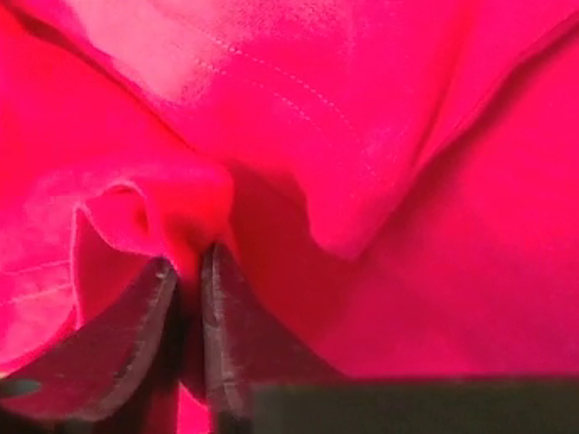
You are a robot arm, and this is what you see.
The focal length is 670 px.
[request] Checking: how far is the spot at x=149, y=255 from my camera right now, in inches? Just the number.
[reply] 6.0
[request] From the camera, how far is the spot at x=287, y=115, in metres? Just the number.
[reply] 0.163
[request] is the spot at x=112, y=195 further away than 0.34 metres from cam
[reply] no
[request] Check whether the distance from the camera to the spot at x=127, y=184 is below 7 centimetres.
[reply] no
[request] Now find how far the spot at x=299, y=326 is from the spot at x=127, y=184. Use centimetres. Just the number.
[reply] 6.9
